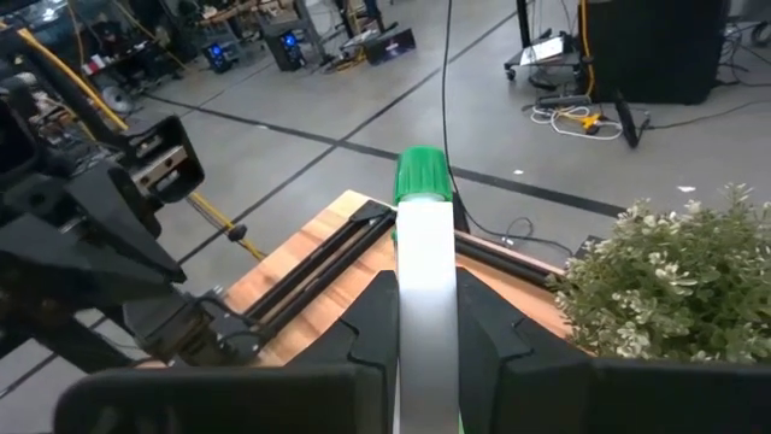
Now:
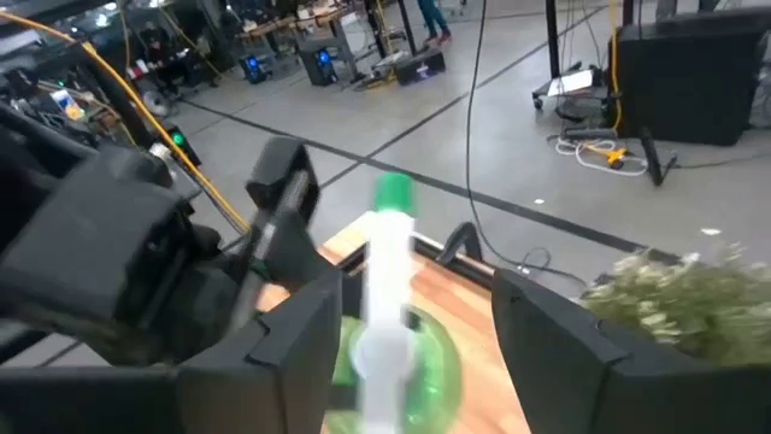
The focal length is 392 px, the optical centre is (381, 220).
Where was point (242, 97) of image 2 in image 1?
[209, 87]
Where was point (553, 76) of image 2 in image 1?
[524, 45]
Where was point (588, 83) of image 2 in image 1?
[559, 50]
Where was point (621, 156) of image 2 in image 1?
[595, 121]
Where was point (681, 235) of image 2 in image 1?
[658, 195]
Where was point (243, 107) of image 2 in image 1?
[211, 98]
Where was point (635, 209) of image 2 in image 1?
[613, 172]
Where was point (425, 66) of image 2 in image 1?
[395, 44]
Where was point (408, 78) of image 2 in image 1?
[378, 58]
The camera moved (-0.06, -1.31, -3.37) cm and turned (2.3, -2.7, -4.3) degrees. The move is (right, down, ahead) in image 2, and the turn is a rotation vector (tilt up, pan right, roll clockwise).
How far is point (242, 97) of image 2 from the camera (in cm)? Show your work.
Match in image 1: (209, 87)
Lens distortion: small
Corrected for the turn = (209, 87) rotated by (-2.3, 2.7, 4.3) degrees = (242, 95)
Disparity in y = 95 − 97 = -2 px, too small to triangulate
Depth by eye ≈ 610.3 cm
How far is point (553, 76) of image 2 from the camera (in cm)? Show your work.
Match in image 1: (524, 45)
Lens distortion: small
Corrected for the turn = (524, 45) rotated by (-2.3, 2.7, 4.3) degrees = (555, 72)
Disparity in y = 72 − 76 = -4 px, too small to triangulate
Depth by eye ≈ 295.3 cm
